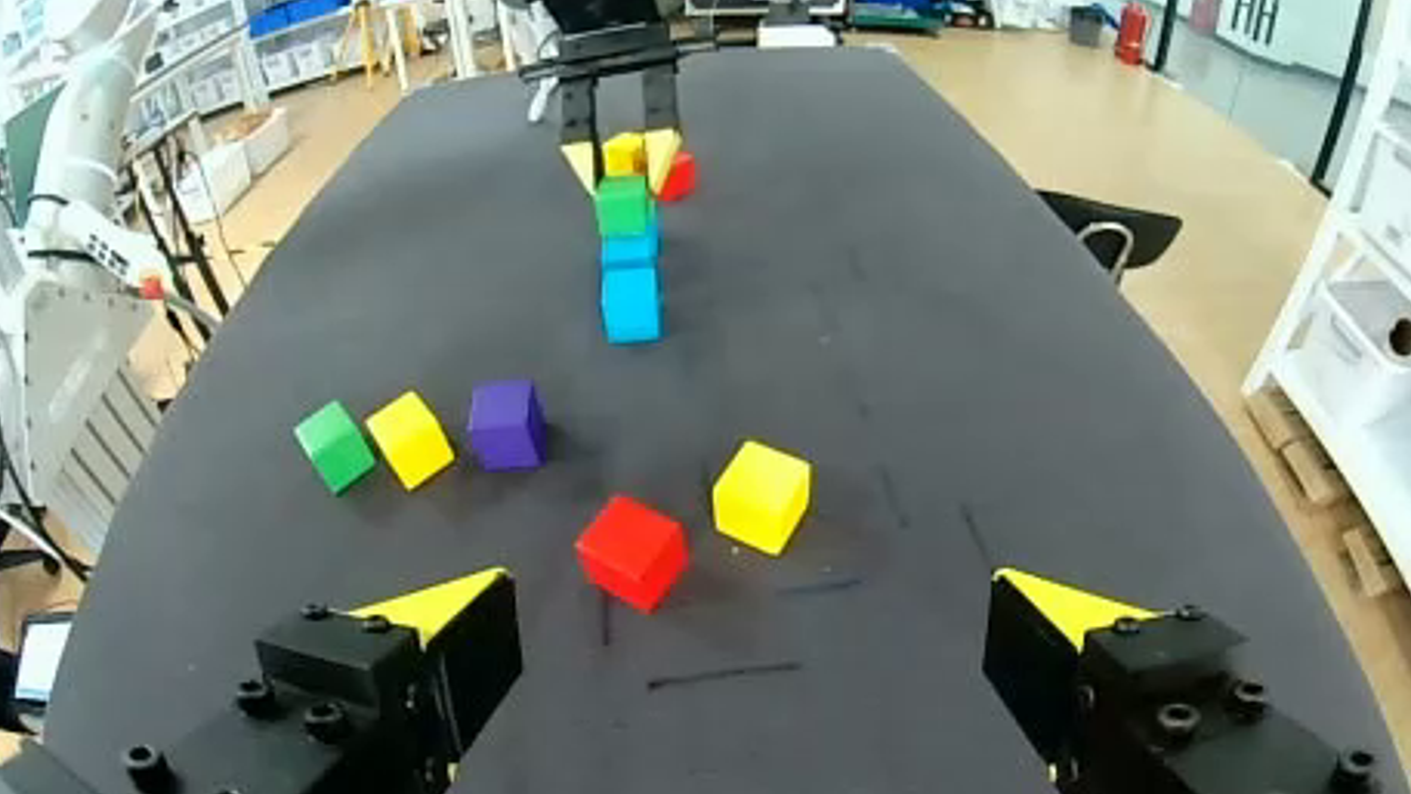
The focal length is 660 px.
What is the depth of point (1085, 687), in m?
0.07
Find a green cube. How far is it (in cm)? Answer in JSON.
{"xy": [334, 443], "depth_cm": 26.6}
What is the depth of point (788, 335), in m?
0.38
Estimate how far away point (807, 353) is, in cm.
36.2
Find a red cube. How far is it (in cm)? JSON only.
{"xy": [637, 545], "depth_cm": 23.6}
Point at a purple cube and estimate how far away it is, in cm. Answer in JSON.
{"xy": [504, 418], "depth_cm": 28.1}
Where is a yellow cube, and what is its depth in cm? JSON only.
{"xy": [767, 483], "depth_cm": 25.9}
